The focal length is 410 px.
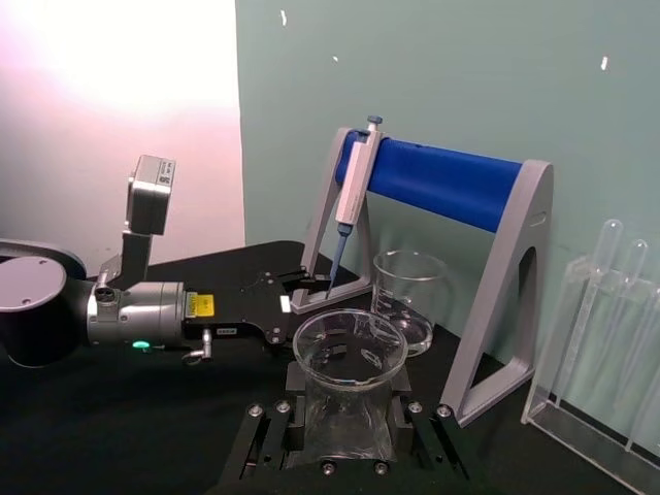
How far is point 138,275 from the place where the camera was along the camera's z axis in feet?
1.00

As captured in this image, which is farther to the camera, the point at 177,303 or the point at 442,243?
the point at 442,243

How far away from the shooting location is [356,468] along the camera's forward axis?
0.11m

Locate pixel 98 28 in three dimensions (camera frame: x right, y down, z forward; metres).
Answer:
(-0.460, -0.441, 0.808)

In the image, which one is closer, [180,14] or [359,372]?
[359,372]

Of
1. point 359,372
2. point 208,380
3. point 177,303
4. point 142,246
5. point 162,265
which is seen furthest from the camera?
point 162,265

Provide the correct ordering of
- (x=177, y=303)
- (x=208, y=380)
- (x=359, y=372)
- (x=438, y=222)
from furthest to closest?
(x=438, y=222) > (x=208, y=380) > (x=177, y=303) > (x=359, y=372)

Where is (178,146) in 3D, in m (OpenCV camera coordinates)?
(-0.357, -0.243, 0.973)

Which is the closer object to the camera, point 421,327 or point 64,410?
point 64,410

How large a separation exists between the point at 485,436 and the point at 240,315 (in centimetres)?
27.6

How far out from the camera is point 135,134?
91.3 cm

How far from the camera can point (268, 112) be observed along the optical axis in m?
0.91

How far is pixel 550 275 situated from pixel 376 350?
0.37m

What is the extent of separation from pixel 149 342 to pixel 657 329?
0.46 metres

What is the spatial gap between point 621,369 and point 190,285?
0.60 meters

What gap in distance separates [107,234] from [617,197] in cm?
98.5

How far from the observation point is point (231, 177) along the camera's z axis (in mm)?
1072

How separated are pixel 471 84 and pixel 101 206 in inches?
32.69

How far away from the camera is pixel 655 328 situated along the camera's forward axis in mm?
377

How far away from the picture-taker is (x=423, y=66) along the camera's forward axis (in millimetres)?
544

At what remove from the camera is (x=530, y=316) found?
17.75 inches

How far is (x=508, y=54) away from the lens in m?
0.45

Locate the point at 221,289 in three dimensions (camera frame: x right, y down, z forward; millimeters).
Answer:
(-101, 39, 385)
